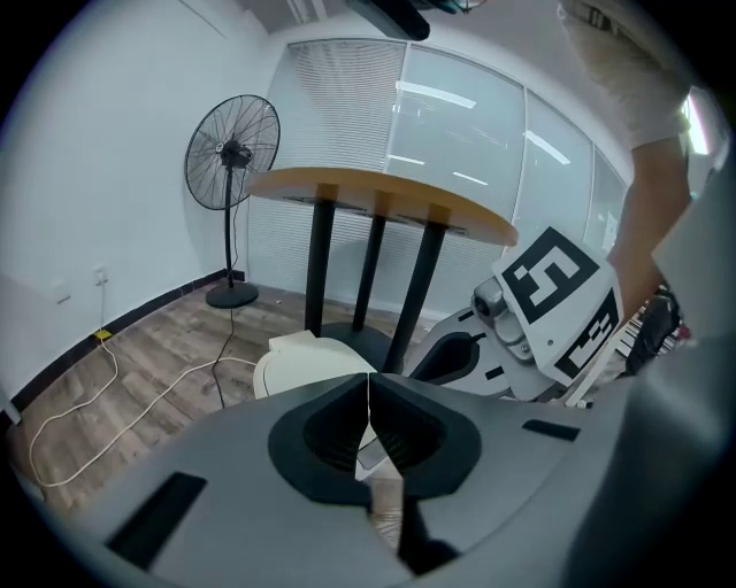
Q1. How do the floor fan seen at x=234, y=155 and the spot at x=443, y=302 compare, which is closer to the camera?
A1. Weighing the floor fan seen at x=234, y=155 against the spot at x=443, y=302 for camera distance, the nearer is the floor fan seen at x=234, y=155.

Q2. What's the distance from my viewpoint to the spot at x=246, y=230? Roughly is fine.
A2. Measured from the camera, the spot at x=246, y=230 is 1.3 metres away.

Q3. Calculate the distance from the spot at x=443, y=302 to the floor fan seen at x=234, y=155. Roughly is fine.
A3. Going straight from the spot at x=443, y=302 to the floor fan seen at x=234, y=155 covers 2.0 metres.

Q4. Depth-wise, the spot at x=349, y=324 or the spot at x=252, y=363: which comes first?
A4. The spot at x=349, y=324 and the spot at x=252, y=363 differ in depth, and the closer of them is the spot at x=252, y=363.

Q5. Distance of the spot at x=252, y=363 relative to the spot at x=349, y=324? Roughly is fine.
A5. The direct distance between the spot at x=349, y=324 and the spot at x=252, y=363 works out to 0.6 metres.

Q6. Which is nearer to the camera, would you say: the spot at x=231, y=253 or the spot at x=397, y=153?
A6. Depth-wise, of the spot at x=231, y=253 and the spot at x=397, y=153, the nearer is the spot at x=397, y=153.

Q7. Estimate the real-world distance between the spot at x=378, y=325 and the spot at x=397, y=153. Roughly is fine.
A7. The Euclidean distance from the spot at x=378, y=325 to the spot at x=397, y=153 measures 1.3 metres.

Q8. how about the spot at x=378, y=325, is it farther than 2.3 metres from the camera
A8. nope

